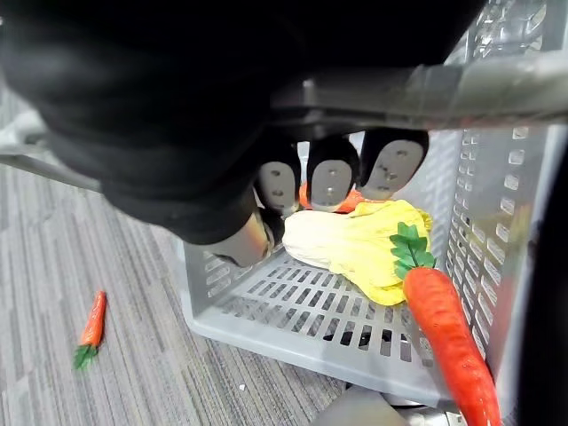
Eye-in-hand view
### Depth of the surface at column 515, row 43 minus depth of the surface at column 288, row 205, in cm? Reply in plain English.
Depth-wise, the surface at column 515, row 43 exceeds the surface at column 288, row 205 by 5.5 cm.

### Depth of the surface at column 335, row 272 minus depth of the surface at column 348, row 313, in cm? Reply in plain English.
Depth-wise, the surface at column 335, row 272 exceeds the surface at column 348, row 313 by 7.2 cm.

### Please give distance of the basket handle at column 426, row 89 from the surface at column 348, row 313. Use cm. Reply in plain English.
The estimated distance from the surface at column 348, row 313 to the basket handle at column 426, row 89 is 24.1 cm.

